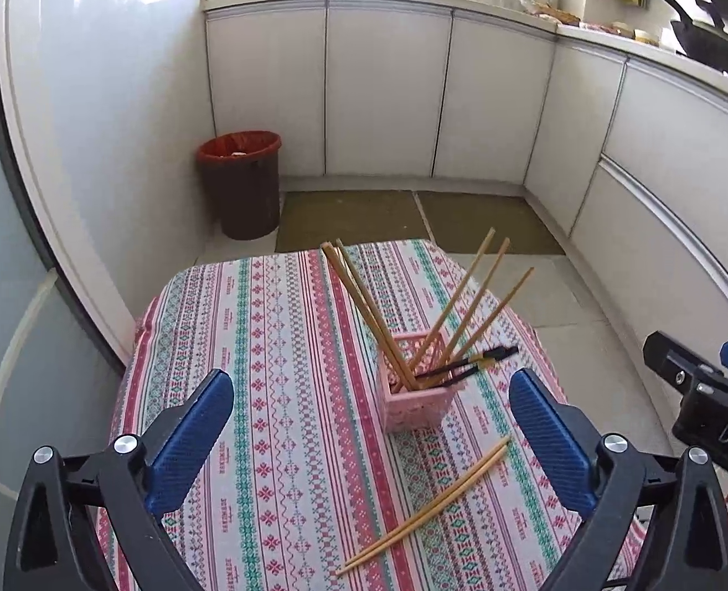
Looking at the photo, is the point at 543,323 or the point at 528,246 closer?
the point at 543,323

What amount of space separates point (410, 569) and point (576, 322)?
2.704ft

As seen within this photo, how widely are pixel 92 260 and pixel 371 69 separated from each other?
3.162 feet

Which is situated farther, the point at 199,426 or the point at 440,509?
the point at 440,509

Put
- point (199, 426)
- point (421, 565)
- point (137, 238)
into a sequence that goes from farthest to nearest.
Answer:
point (137, 238) → point (421, 565) → point (199, 426)

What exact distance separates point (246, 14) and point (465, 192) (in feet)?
3.459

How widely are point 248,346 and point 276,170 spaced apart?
703mm

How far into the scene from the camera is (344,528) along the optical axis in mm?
291

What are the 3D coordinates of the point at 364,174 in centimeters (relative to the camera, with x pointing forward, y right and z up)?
(121.1, -0.1, 44.7)

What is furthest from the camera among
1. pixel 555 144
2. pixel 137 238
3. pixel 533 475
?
pixel 555 144

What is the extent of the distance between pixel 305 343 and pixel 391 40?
95.7 cm

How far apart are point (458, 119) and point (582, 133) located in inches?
17.24

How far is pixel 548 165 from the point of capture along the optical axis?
1.050 metres

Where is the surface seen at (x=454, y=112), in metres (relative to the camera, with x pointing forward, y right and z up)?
(1.034, 0.312, 0.633)

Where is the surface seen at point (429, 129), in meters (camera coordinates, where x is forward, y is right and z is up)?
(1.084, 0.230, 0.581)

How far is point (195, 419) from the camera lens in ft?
0.281

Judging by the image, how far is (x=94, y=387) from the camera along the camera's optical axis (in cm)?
36.0

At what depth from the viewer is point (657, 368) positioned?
11.4cm

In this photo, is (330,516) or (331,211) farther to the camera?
(331,211)

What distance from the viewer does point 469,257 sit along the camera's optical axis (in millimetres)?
1024

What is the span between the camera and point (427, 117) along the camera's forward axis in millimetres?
1048

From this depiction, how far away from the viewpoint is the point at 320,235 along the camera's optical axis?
107.6 cm

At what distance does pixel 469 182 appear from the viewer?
4.115 feet
